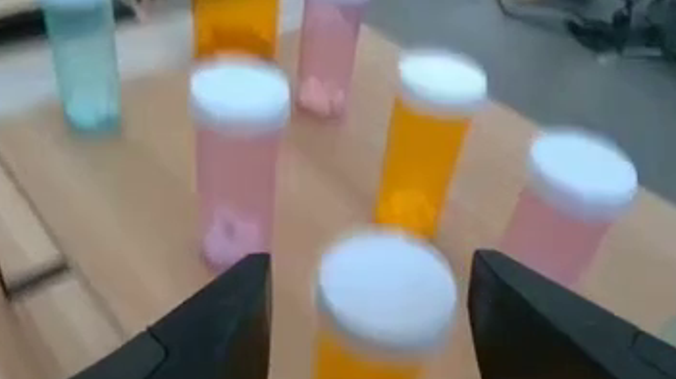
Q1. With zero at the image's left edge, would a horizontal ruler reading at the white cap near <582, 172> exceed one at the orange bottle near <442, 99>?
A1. yes

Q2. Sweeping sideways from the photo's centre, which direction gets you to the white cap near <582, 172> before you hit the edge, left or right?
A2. right

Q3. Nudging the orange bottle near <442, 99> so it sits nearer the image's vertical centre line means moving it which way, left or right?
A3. left

